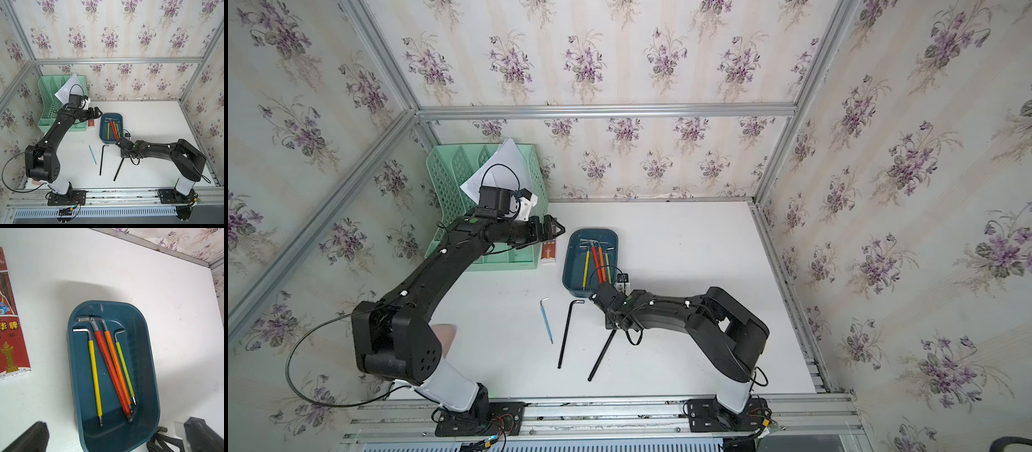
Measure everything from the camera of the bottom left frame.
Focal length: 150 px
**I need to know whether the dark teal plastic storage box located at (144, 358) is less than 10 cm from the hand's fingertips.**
no

